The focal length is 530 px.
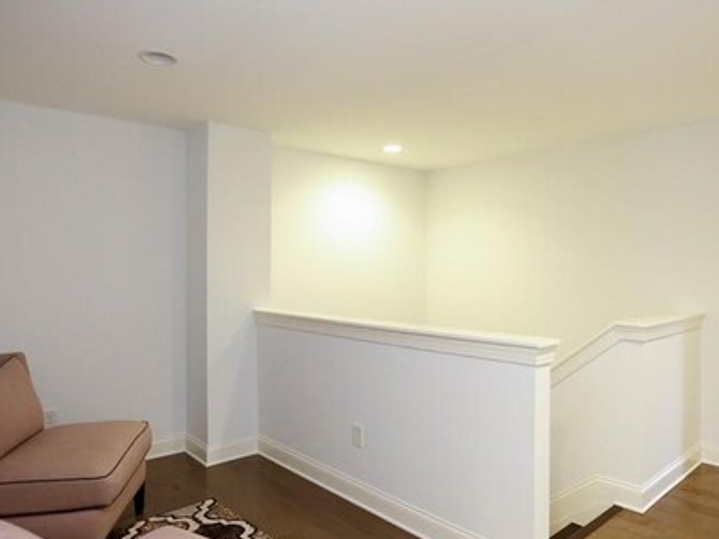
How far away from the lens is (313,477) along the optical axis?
336 cm

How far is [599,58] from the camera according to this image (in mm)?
2414

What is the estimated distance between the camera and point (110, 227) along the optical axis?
367cm

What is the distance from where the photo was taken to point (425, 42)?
227 centimetres

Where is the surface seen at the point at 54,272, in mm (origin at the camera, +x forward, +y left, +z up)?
(3495, 1943, -11)

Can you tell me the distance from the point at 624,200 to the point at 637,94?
3.89 ft

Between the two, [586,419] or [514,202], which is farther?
[514,202]

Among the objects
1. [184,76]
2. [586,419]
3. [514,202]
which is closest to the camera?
[184,76]

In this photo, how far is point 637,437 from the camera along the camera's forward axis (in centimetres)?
296

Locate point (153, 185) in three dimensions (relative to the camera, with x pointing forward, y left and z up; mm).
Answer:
(3841, 1462, 603)

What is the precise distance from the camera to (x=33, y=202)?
3.40 m

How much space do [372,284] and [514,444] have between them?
3051mm

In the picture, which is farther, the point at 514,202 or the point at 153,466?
the point at 514,202

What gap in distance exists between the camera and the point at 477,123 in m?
3.59

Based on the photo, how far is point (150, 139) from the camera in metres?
3.80

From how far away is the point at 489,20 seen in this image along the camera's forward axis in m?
2.05

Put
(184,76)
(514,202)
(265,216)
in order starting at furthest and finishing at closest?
1. (514,202)
2. (265,216)
3. (184,76)

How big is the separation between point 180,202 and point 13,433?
1897 millimetres

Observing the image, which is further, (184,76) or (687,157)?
(687,157)

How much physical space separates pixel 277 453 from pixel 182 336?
1.10 meters

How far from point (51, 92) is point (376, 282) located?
310cm

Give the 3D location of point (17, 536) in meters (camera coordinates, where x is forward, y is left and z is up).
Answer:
(1.09, 0.67, -0.52)

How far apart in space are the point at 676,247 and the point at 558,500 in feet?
6.29
